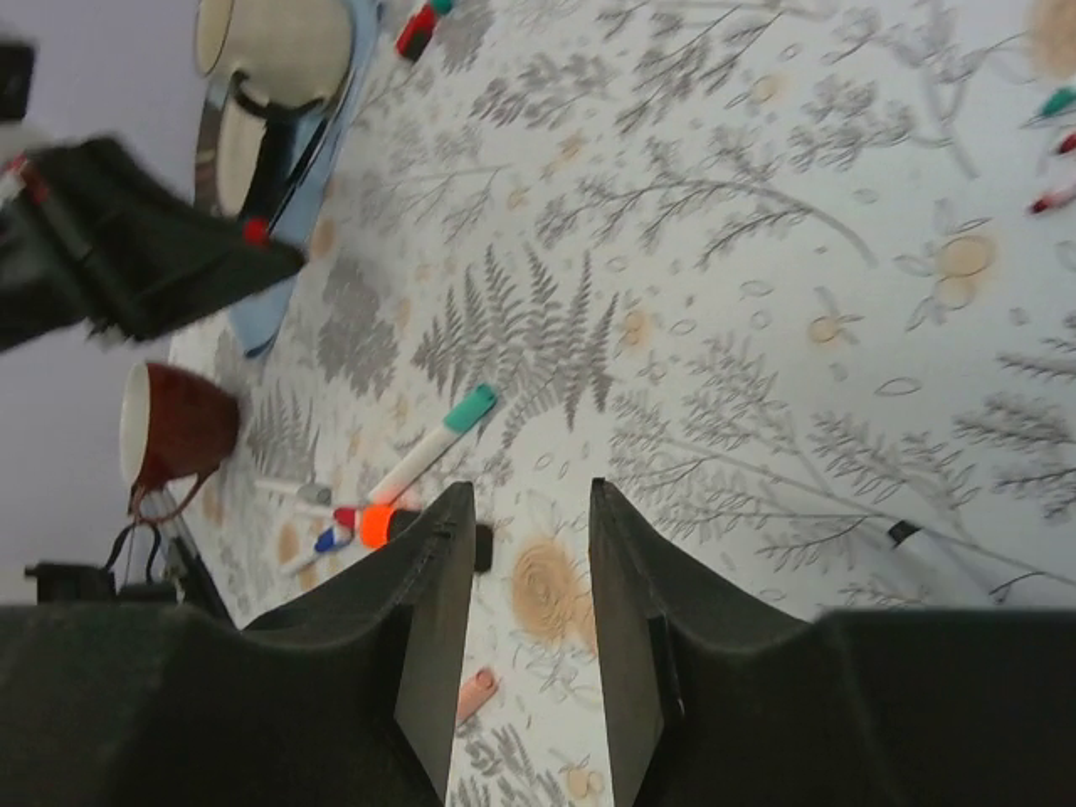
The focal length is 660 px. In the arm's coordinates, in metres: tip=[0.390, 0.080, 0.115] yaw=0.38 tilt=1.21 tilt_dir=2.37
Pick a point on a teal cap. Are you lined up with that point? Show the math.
Teal cap: pixel (464, 416)
Where the gripper would land if lowered straight down: (762, 501)
Gap right in the picture ≈ -0.154 m
Gap up in the picture ≈ 0.044 m
Picture right, in the arm's axes = (cos(yaw), sin(yaw)) = (cos(0.38), sin(0.38)) = (0.929, 0.371)
Picture up, in the arm's axes = (-sin(yaw), cos(yaw)) = (-0.371, 0.929)
Move = gap right × picture right + gap up × picture up = -0.154 × (0.929, 0.371) + 0.044 × (-0.371, 0.929) = (-0.159, -0.016) m
Goal = tip + move = (0.390, 0.080) + (-0.159, -0.016) = (0.231, 0.064) m
Length of the move = √((-0.159)² + (-0.016)²) = 0.160 m
Lined up (within 0.02 m)? 0.160 ≥ 0.02, so no
